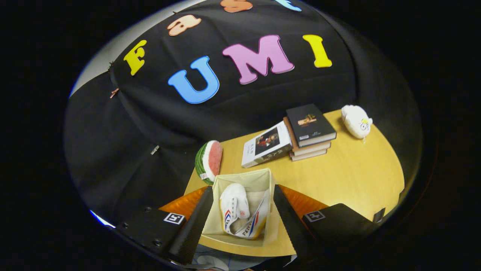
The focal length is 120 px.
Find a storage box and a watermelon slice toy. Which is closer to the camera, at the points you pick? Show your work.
Storage box: pixel (259, 177), depth: about 37.1 cm
Watermelon slice toy: pixel (209, 161), depth: about 59.7 cm
Depths: 37.1 < 59.7
Closer: storage box
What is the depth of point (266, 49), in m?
0.519
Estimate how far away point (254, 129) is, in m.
0.895
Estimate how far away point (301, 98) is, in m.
0.725
